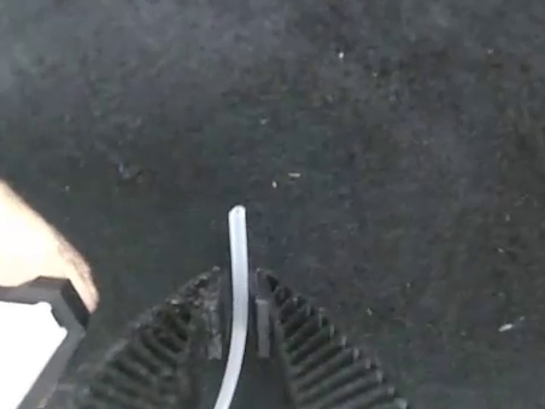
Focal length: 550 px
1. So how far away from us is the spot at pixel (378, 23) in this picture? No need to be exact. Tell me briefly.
The spot at pixel (378, 23) is at a depth of 12 cm.
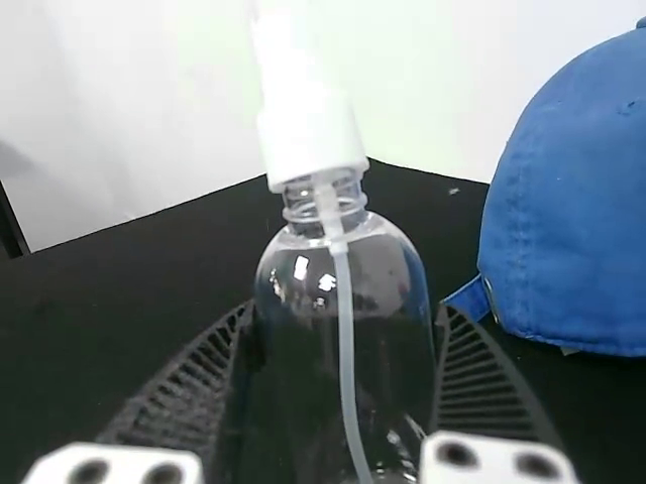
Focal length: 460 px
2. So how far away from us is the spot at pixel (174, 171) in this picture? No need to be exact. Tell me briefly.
The spot at pixel (174, 171) is at a depth of 92 cm.
